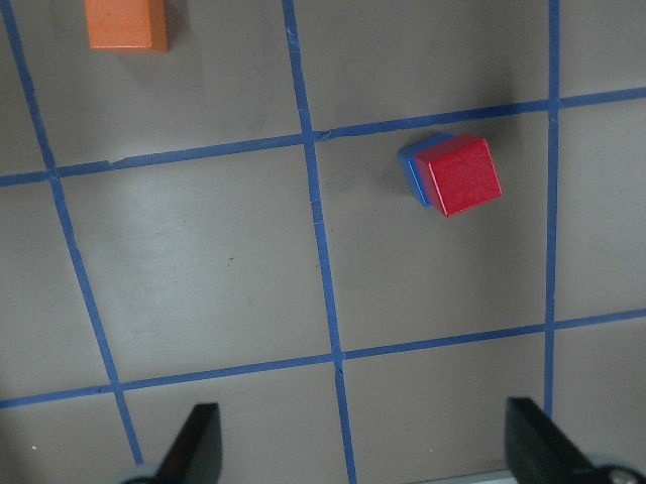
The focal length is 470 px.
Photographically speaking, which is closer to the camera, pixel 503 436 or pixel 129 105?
pixel 129 105

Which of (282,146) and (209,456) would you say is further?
(282,146)

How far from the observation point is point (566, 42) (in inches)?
17.02

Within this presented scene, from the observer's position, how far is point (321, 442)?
55.0 centimetres

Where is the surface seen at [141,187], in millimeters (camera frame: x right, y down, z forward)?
(-177, -53, 453)

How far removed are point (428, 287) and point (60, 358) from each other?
15.81 inches

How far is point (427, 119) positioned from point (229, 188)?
0.661 ft

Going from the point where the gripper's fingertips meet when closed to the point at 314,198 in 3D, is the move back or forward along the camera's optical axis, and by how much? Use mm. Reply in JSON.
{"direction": "forward", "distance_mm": 305}

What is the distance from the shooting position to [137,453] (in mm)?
543

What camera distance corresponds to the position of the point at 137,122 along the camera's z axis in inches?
17.17

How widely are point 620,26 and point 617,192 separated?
157 mm

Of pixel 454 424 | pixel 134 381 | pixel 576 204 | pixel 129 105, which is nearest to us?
pixel 129 105

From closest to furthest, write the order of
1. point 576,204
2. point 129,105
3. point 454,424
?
point 129,105 → point 576,204 → point 454,424

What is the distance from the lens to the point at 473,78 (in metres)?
0.44

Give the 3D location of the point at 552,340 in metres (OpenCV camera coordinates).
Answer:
(0.254, 0.110, 0.524)

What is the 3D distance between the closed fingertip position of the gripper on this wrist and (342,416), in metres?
0.41

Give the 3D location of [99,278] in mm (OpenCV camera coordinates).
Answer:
(-230, 38, 479)

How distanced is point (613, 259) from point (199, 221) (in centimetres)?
43.5

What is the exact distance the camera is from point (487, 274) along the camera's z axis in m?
0.50

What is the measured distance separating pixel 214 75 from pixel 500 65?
264mm

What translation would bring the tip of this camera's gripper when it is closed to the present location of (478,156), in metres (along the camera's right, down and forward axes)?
(0.107, -0.123, 0.202)

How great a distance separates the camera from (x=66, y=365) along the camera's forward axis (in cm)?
50.5

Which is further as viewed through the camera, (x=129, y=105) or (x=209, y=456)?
(x=129, y=105)

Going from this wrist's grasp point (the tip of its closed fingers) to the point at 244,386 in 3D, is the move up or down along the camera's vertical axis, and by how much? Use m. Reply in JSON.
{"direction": "down", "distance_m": 0.104}

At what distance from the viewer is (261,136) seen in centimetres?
44.5

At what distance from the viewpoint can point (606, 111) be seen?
453 mm

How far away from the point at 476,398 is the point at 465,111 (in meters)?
0.32
